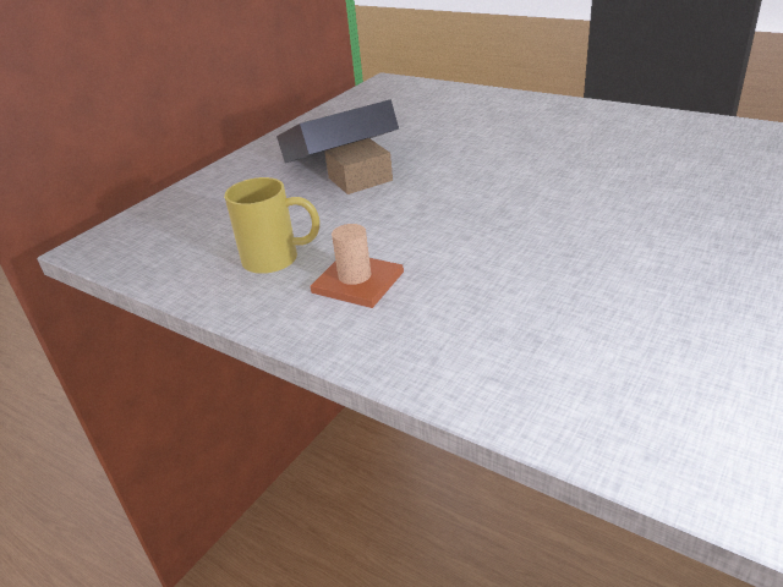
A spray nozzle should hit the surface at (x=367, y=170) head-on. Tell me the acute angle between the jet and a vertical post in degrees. 90°
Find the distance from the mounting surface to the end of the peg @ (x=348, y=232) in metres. 0.058 m
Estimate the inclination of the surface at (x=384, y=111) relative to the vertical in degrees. 25°
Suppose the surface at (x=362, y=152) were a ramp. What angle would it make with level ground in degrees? 0°
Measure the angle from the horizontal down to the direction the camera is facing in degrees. 35°
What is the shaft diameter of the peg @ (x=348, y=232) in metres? 0.039 m
